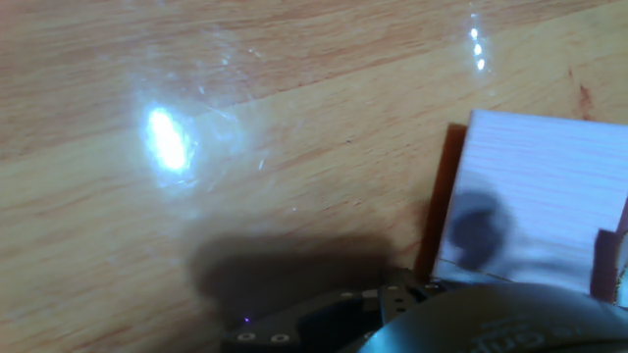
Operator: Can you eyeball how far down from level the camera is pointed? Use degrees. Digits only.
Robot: 77
